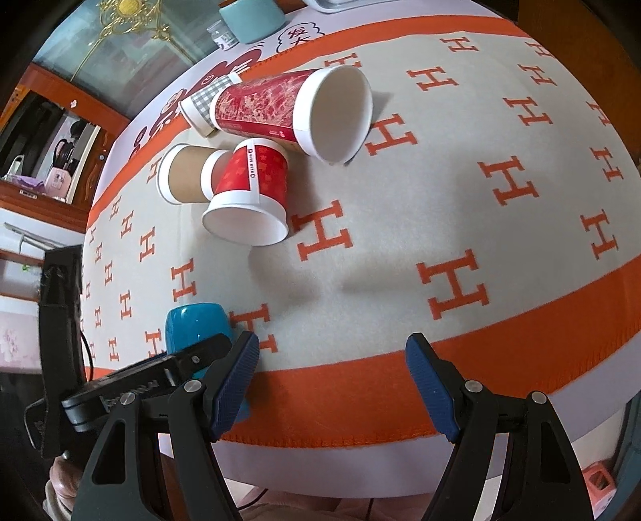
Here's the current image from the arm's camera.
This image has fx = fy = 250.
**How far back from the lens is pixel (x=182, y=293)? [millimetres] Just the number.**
254

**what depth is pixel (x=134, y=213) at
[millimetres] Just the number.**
331

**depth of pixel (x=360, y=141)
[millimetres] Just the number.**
207

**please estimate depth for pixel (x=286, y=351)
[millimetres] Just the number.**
203

